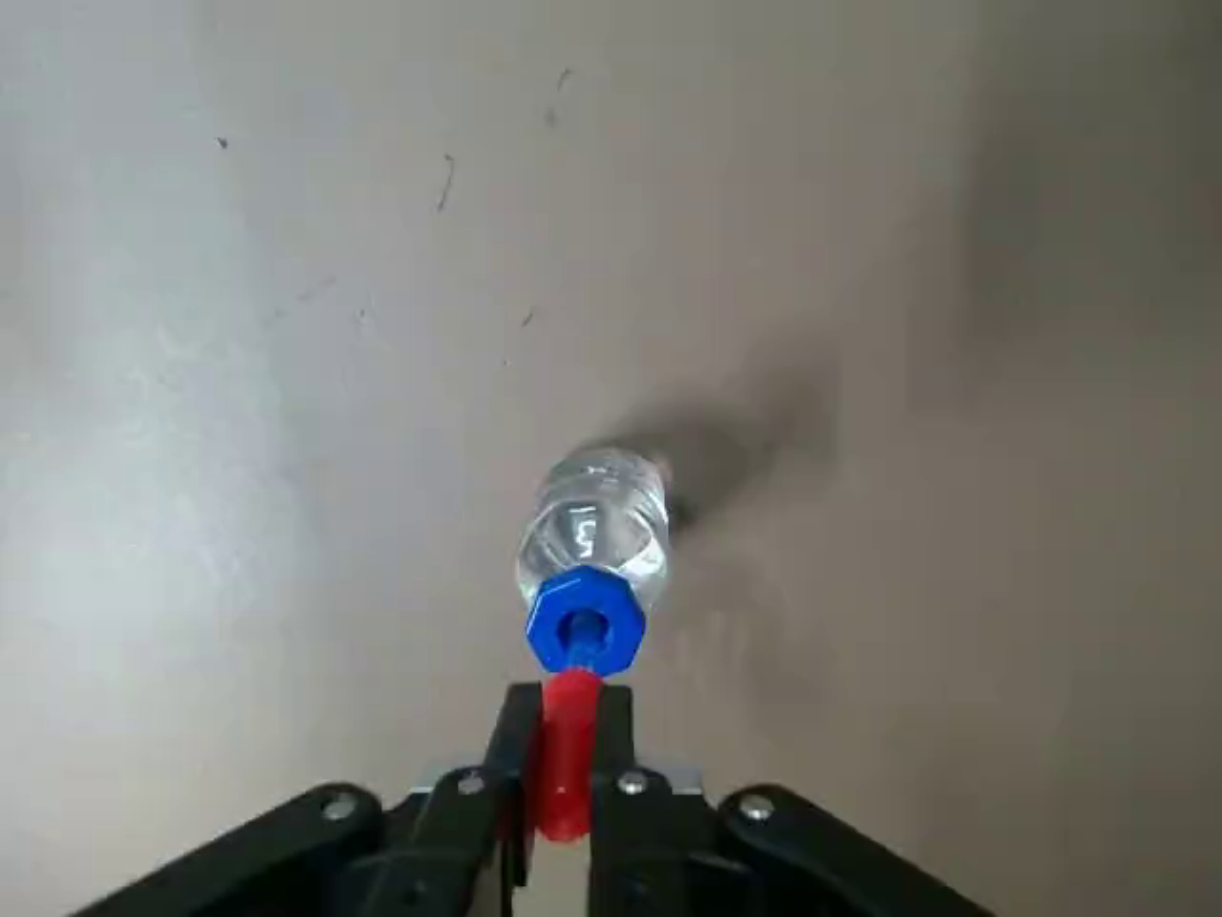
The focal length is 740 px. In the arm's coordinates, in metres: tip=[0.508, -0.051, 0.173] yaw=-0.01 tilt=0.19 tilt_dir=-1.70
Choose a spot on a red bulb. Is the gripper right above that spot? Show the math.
Red bulb: pixel (568, 755)
Spot straight below the gripper: (590, 577)
Offset right in the image ≈ 0.001 m
Offset up in the image ≈ 0.009 m (as if seen from straight overhead; perspective puts the point's pixel below the landing spot)
Image right, in the arm's axes = (cos(yaw), sin(yaw)) = (cos(-0.01), sin(-0.01)) = (1.000, -0.010)
Image up, in the arm's axes = (-sin(yaw), cos(yaw)) = (0.010, 1.000)
Move = offset right × image right + offset up × image up = 0.001 × (1.000, -0.010) + 0.009 × (0.010, 1.000) = (0.001, 0.009) m
Goal = tip + move = (0.508, -0.051) + (0.001, 0.009) = (0.509, -0.042) m
Distance to move = √(0.001² + 0.009²) = 0.009 m
Lined up (within 0.02 m)? 0.009 < 0.02, so yes
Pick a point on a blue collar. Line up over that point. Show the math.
Blue collar: pixel (583, 619)
Spot straight below the gripper: (590, 577)
Offset right in the image ≈ -0.003 m
Offset up in the image ≈ -0.015 m
Image right, in the arm's axes = (cos(yaw), sin(yaw)) = (cos(-0.01), sin(-0.01)) = (1.000, -0.010)
Image up, in the arm's axes = (-sin(yaw), cos(yaw)) = (0.010, 1.000)
Move = offset right × image right + offset up × image up = -0.003 × (1.000, -0.010) + (-0.015) × (0.010, 1.000) = (-0.003, -0.015) m
Goal = tip + move = (0.508, -0.051) + (-0.003, -0.015) = (0.505, -0.066) m
Distance to move = √((-0.003)² + (-0.015)²) = 0.015 m
Lined up to begin with (within 0.02 m)? 0.015 < 0.02, so yes
